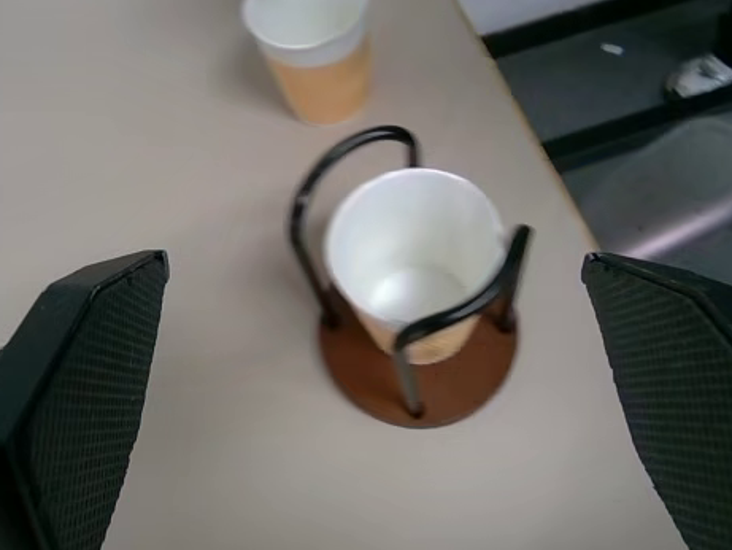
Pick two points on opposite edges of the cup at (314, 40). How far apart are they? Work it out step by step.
Physical size ≈ 5.9 cm
Edge pixels: (269, 65), (365, 13)
Size in the image = √((365 - 269)² + (65 - 13)²) = 109 px
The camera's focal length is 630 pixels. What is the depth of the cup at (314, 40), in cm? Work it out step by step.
Distance = focal length × physical size / size in the image = 630 × 5.9 / 109 = 34.1 cm
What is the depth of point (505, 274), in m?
0.210
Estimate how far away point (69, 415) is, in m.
0.068
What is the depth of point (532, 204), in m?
0.357
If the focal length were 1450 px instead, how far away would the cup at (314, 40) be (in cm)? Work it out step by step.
Distance = focal length × physical size / size in the image = 1450 × 5.9 / 109 = 78.5 cm
